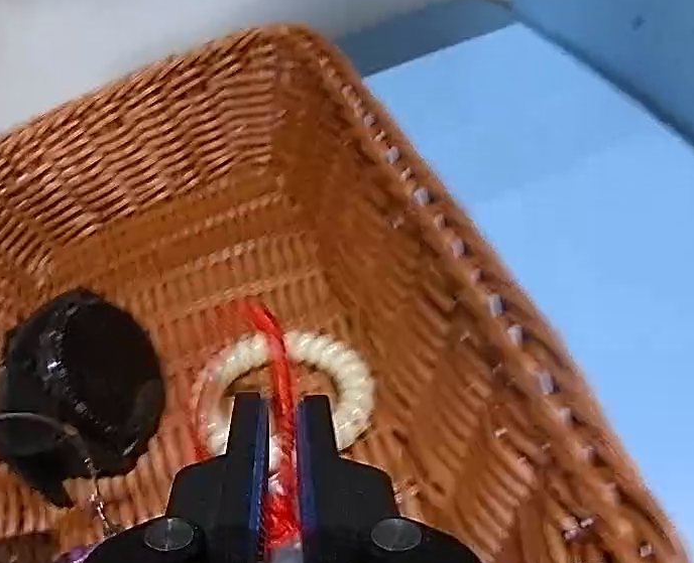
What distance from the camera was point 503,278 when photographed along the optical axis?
0.492 ft

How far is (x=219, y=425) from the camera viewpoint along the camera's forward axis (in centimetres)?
17.8

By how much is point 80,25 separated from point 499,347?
0.987 feet

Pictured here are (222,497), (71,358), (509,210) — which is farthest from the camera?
(509,210)

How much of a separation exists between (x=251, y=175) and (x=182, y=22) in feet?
0.405

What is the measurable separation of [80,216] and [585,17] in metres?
0.280

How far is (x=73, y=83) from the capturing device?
1.091 ft

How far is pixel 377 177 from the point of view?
0.188 metres

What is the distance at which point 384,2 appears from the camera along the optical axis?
366 mm

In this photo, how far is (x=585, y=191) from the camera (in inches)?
9.83

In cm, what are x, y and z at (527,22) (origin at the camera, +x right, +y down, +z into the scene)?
(11.4, -15.6, 34.8)

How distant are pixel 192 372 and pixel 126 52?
21.9cm

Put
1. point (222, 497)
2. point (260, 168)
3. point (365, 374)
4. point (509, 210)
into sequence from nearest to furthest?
1. point (222, 497)
2. point (365, 374)
3. point (509, 210)
4. point (260, 168)

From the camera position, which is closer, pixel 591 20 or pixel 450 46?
pixel 591 20

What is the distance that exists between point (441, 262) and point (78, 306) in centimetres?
10.9

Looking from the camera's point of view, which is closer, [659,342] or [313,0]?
[659,342]

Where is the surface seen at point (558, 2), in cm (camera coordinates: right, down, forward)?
(12.1, -15.3, 30.8)

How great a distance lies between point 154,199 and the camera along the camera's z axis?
28.8 centimetres

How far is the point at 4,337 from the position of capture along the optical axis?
0.681 feet

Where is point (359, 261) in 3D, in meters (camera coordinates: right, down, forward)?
(0.004, -0.007, 0.207)

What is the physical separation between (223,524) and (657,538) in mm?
79

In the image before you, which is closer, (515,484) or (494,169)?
(515,484)

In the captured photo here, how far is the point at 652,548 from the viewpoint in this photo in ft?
0.324
